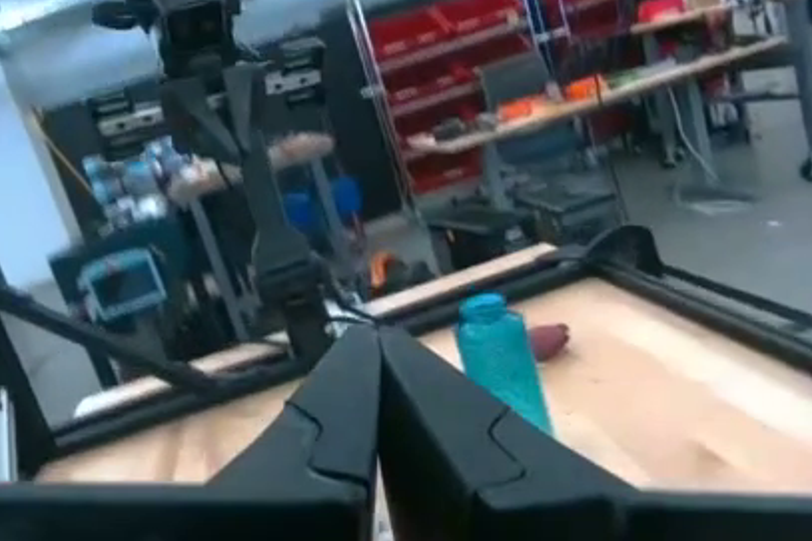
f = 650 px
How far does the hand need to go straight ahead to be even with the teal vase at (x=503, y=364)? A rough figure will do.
314mm.
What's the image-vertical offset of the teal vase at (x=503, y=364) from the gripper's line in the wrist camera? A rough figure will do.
Down: 198mm.
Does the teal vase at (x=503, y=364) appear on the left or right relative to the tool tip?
Right.
